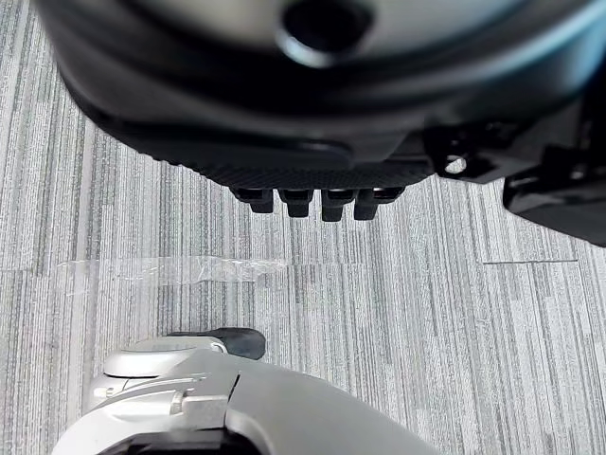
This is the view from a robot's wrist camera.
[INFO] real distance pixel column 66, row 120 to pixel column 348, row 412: 75.7cm
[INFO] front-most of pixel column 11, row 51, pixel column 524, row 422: Pixel column 11, row 51
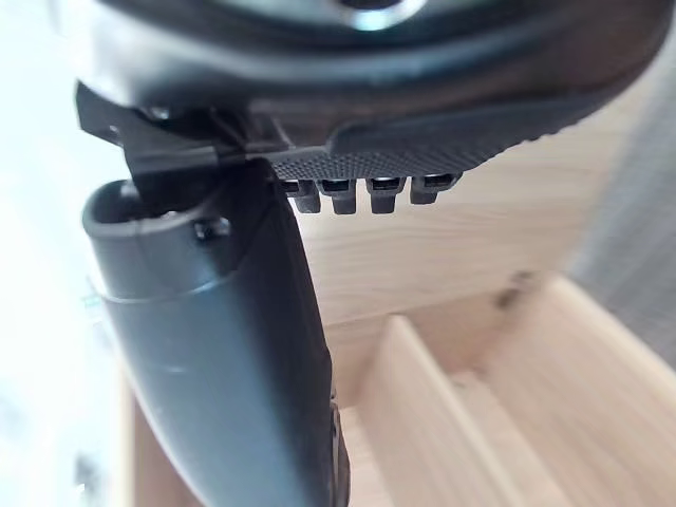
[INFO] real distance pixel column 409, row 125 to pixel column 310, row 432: 6.5cm
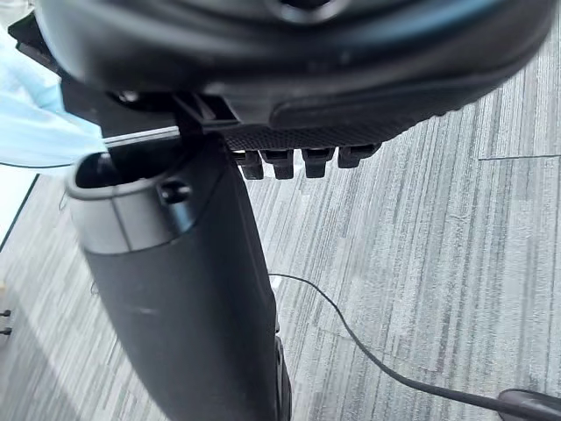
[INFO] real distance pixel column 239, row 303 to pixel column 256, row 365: 2.1cm
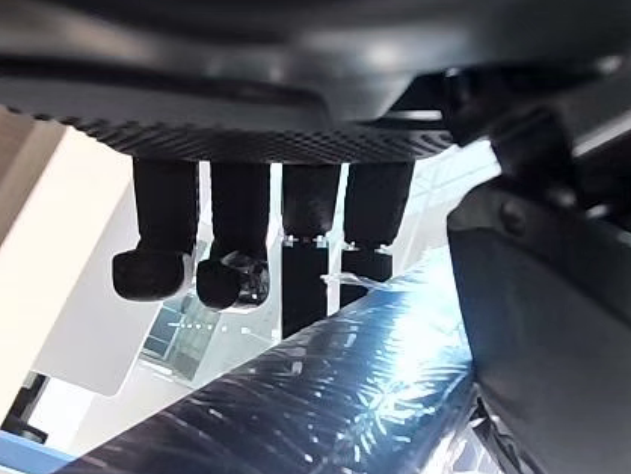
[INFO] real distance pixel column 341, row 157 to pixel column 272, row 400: 5.1cm
